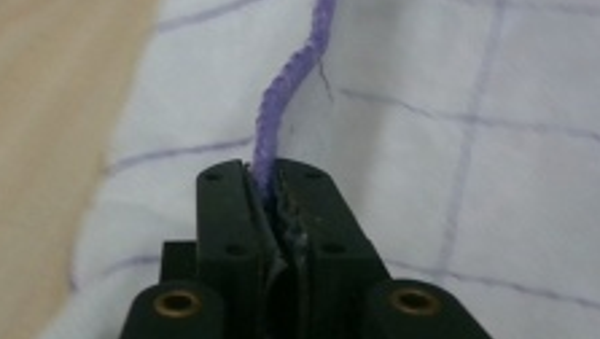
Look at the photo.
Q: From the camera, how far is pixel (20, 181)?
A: Around 162 millimetres.
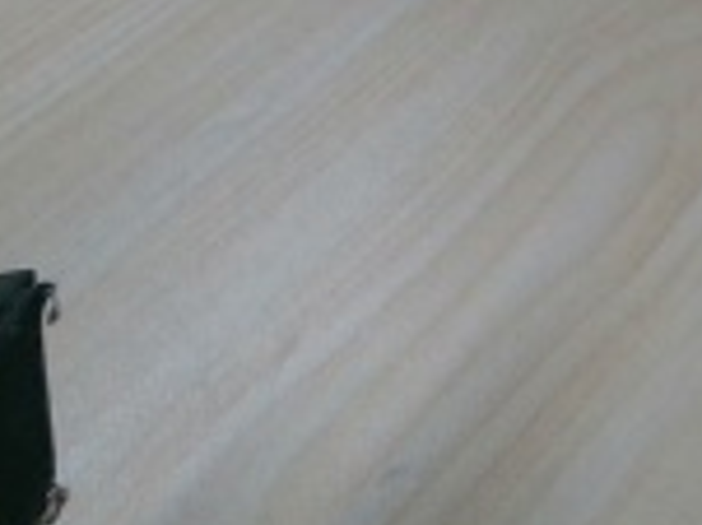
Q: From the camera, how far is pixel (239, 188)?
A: Around 158 millimetres.
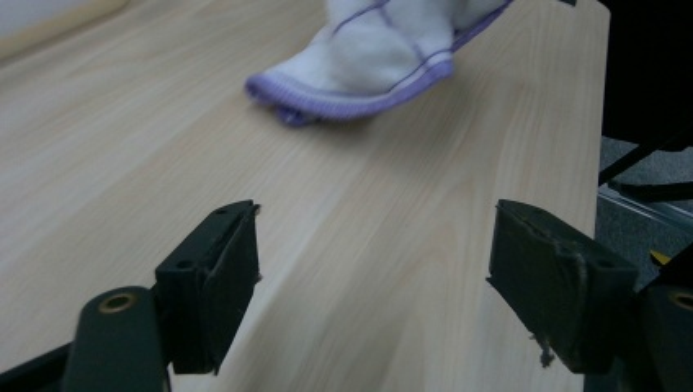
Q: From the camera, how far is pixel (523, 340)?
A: Around 130 millimetres.
